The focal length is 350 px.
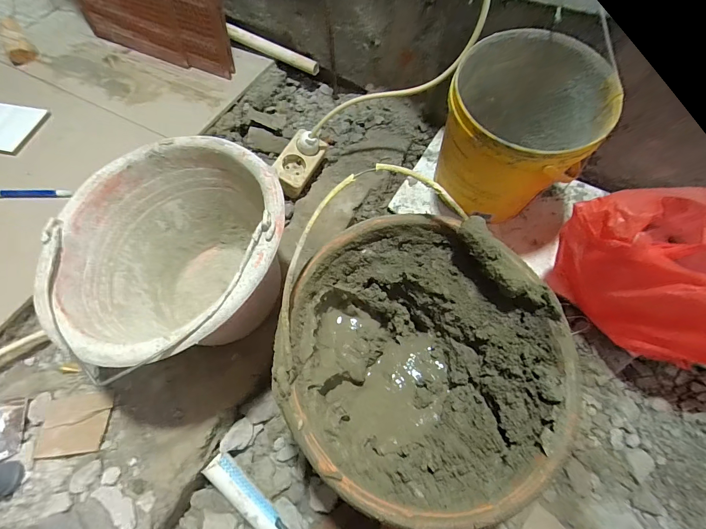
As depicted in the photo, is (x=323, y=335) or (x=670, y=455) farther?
(x=670, y=455)

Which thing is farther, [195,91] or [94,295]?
[195,91]

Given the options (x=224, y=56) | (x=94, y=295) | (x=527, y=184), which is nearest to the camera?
(x=94, y=295)

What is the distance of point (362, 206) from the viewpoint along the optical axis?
0.577 metres

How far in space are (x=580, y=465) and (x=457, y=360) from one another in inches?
10.91

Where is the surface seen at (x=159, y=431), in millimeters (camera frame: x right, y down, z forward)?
(-229, 198, 410)

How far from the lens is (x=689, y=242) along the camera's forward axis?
390mm

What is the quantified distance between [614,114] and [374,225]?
0.296 metres

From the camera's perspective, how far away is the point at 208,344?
17.73 inches

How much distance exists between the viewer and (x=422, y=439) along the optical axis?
0.331 metres

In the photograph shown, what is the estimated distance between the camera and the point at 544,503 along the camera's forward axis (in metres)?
0.449

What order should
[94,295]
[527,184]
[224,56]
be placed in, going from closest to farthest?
[94,295] < [527,184] < [224,56]

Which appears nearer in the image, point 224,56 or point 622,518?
point 622,518

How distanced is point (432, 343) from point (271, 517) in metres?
0.287

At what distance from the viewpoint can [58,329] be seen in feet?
1.006

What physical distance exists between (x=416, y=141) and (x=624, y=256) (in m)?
0.387

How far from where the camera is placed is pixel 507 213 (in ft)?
1.693

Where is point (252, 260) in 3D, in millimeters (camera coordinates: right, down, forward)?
(-91, -4, 317)

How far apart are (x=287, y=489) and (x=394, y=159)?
1.685 feet

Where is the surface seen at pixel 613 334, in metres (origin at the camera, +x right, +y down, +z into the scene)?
(0.339, 0.091, 0.452)

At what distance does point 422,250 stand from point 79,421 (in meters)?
0.452

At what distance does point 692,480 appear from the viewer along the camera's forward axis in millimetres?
442

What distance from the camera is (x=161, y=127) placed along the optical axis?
611 mm
